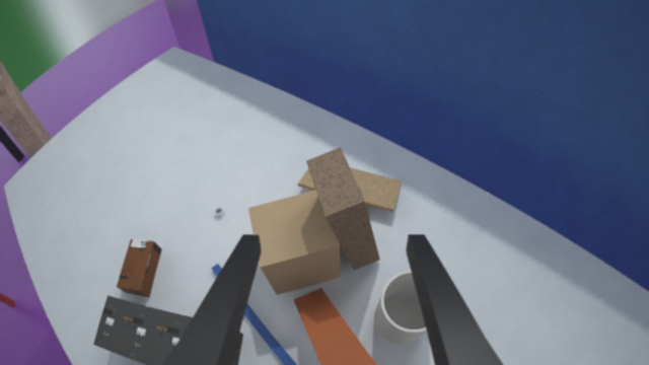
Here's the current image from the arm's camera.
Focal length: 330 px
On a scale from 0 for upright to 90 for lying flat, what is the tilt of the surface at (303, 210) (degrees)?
90 degrees
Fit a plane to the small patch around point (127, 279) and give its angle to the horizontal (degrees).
0 degrees
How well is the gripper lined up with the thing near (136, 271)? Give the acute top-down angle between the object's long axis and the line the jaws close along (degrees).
89 degrees
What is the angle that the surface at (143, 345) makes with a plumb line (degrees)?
90 degrees
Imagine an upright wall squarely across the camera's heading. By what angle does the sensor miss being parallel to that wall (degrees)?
53 degrees
